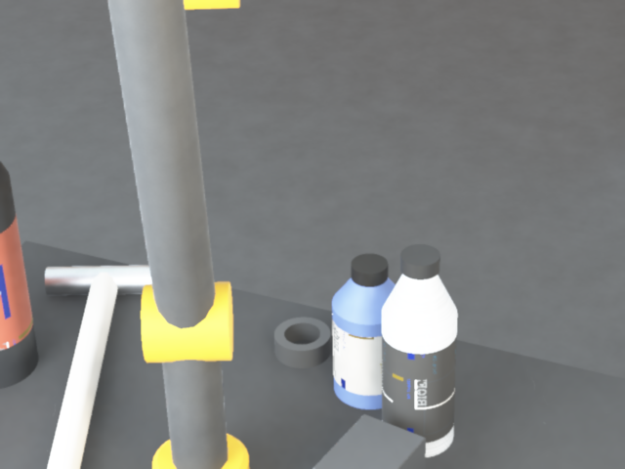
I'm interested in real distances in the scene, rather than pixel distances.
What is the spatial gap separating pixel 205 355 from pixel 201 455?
0.324 feet

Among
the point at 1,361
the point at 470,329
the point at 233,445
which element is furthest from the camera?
the point at 470,329

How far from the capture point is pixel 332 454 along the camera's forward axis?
3.657 ft

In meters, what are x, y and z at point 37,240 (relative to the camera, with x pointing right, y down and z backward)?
(-0.507, 0.012, -2.723)

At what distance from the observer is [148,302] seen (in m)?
1.046

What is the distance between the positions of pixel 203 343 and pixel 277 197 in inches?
70.48

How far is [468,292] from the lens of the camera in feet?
8.354

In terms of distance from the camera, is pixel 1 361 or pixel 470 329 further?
pixel 470 329

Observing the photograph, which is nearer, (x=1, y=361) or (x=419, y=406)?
(x=419, y=406)

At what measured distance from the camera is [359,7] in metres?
3.566

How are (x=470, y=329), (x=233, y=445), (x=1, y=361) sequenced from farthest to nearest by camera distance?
(x=470, y=329), (x=1, y=361), (x=233, y=445)

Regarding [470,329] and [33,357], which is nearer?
[33,357]

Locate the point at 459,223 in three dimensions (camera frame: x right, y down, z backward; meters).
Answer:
(0.272, -0.021, -2.735)

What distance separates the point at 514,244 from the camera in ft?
8.756

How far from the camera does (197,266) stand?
1.000 metres

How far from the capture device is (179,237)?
0.973 m

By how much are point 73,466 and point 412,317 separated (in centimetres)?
29.1

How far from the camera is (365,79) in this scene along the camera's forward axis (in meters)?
3.240

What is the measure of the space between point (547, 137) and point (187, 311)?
2067 mm

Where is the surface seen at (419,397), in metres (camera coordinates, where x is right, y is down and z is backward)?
(0.083, 0.127, -1.150)

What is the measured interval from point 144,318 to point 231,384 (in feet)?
0.798

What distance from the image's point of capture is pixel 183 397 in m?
1.080

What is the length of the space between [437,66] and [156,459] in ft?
7.377
